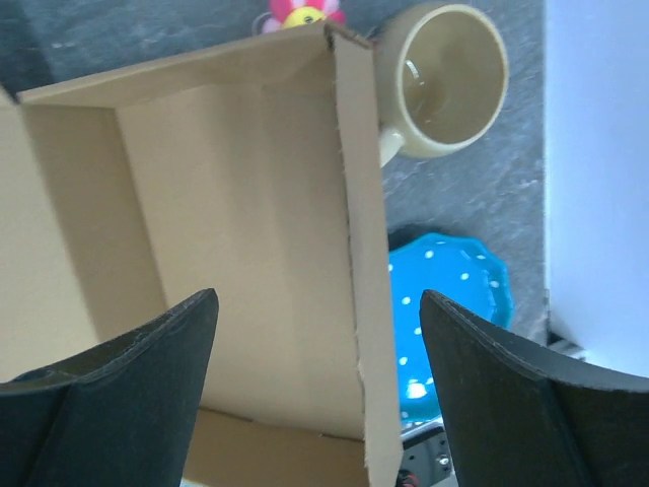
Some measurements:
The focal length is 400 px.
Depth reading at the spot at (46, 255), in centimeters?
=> 22.3
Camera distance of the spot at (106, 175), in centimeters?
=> 26.0
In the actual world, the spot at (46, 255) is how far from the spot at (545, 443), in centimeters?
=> 25.1
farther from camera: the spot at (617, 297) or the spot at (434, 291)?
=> spot at (617, 297)
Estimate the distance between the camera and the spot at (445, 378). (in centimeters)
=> 11.9
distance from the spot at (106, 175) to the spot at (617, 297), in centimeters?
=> 49.6
